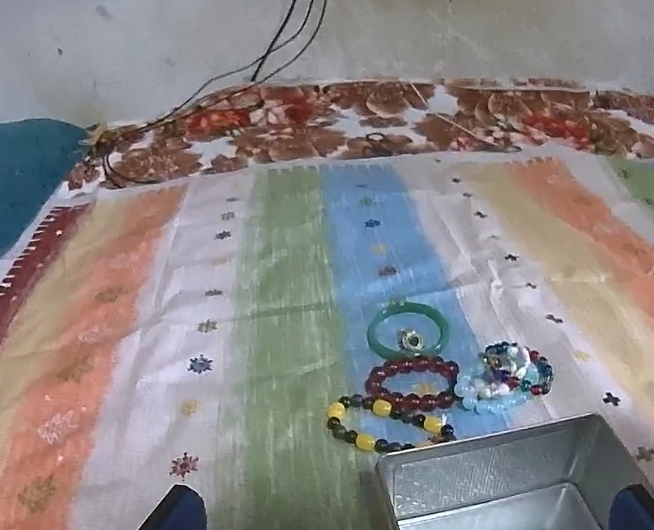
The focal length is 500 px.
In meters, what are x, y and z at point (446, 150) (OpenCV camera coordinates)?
(0.209, -0.211, 0.867)

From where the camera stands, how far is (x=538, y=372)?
0.376 meters

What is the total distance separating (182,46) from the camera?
994 mm

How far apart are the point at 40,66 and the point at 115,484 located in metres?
1.062

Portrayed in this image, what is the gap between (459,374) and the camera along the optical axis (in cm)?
38.4

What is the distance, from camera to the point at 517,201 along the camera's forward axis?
0.672 metres

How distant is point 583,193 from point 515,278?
0.324m

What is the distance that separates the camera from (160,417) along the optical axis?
14.61 inches

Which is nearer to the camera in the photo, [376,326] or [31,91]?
[376,326]

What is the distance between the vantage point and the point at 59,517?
0.288 meters

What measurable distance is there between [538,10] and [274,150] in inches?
26.75

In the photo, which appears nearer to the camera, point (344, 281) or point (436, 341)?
point (436, 341)

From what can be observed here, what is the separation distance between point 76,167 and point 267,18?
491mm

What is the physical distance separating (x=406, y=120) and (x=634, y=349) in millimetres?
688

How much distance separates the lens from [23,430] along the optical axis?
36.8cm

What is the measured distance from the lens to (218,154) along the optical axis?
90.6 centimetres

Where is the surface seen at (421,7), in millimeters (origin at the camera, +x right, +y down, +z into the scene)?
(179, -571, 974)

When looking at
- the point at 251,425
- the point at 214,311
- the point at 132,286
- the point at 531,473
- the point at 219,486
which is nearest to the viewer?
the point at 531,473

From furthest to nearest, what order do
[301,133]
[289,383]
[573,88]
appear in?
[573,88] > [301,133] > [289,383]

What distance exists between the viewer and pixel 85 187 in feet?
2.848

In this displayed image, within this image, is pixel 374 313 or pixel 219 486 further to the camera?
pixel 374 313

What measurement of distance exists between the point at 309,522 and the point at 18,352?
15.32 inches

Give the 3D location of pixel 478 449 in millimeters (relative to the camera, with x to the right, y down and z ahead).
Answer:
(84, 102, 254)
